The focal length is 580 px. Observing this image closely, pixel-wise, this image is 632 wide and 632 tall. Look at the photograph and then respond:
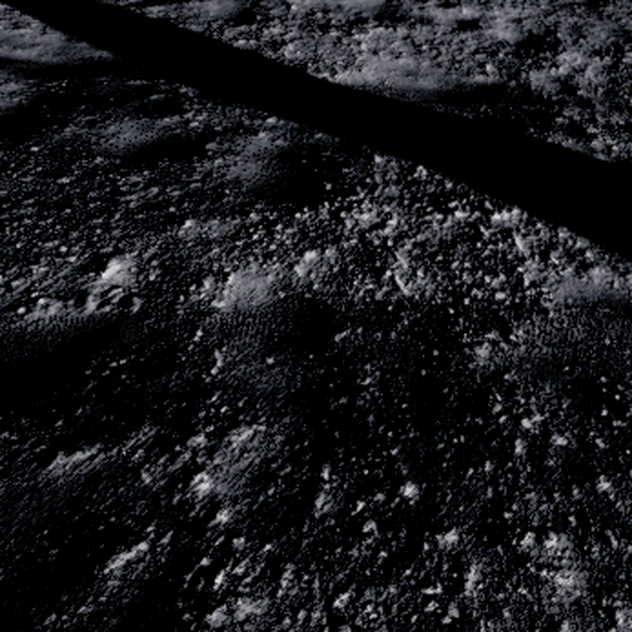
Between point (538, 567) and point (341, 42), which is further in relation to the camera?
point (341, 42)

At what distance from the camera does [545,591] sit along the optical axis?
1.86 m

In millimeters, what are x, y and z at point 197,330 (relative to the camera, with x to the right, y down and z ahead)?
(-530, 54, 2735)

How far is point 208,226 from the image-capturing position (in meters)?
3.39

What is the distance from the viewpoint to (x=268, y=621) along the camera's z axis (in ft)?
5.57

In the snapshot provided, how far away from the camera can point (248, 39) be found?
6489 mm

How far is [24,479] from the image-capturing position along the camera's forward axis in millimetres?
1981

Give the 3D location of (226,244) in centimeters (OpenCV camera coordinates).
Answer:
(-49, -41, 329)

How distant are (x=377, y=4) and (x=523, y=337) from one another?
6.82m

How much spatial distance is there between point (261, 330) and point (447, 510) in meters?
1.19

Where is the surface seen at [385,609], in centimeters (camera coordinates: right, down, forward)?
(21, 83, 176)

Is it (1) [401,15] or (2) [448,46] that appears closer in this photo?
(2) [448,46]

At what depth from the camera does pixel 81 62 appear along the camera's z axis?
218 inches

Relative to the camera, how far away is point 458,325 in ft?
10.0

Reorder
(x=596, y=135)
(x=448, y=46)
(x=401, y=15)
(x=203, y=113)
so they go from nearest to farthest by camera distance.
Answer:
(x=203, y=113) → (x=596, y=135) → (x=448, y=46) → (x=401, y=15)

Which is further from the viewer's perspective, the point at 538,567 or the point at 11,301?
the point at 11,301

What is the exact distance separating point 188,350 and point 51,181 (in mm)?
1766

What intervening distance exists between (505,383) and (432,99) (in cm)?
424

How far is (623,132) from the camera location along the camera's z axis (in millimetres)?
6005

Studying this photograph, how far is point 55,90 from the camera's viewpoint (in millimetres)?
4901

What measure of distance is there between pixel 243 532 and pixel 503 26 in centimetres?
862

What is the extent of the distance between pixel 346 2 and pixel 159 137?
16.3ft

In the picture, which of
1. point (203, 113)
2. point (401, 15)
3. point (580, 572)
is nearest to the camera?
point (580, 572)
